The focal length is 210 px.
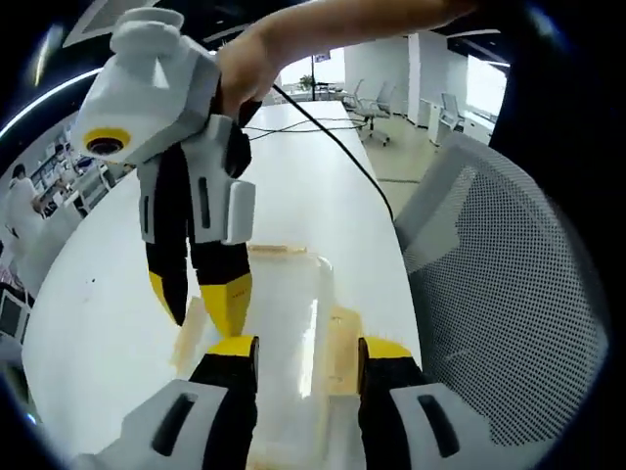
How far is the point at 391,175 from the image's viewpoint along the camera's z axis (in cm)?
202.7

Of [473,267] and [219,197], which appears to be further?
[473,267]

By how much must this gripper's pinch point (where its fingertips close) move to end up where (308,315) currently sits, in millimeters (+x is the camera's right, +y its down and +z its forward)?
(1, 26, 83)

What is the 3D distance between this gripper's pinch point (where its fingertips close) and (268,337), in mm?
90

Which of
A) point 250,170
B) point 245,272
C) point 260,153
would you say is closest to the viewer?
point 245,272

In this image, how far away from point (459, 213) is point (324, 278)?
181 millimetres

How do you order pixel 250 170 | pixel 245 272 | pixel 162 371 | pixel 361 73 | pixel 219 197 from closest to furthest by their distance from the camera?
pixel 219 197 → pixel 245 272 → pixel 162 371 → pixel 250 170 → pixel 361 73

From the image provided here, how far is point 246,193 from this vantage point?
100 millimetres

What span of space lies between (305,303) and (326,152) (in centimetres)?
43.5

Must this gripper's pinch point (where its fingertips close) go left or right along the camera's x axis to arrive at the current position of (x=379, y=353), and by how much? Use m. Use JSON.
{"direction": "right", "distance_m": 0.035}

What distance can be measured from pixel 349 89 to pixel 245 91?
5274 mm

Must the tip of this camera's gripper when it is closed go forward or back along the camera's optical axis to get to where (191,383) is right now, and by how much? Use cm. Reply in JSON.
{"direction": "back", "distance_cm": 7.5}

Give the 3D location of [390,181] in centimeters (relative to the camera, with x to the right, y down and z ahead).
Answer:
(83.4, -62.8, 196.1)

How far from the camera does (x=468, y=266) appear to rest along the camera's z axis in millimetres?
177

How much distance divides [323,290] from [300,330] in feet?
0.175

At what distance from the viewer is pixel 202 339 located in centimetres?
18.7

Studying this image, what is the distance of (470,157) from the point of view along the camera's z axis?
16.5cm

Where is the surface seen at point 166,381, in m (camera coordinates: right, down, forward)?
(-0.157, 0.152, 0.147)

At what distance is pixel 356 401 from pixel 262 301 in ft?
0.479

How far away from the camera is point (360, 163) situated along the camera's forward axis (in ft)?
1.519

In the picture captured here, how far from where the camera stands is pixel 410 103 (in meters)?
3.417

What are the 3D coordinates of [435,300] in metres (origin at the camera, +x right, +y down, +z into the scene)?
(0.160, 0.073, 0.221)

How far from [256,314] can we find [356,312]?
107 mm

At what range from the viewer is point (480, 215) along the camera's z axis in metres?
0.163

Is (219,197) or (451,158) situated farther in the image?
(451,158)

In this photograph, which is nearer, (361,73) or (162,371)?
(162,371)

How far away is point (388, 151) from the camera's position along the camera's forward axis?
8.322 ft
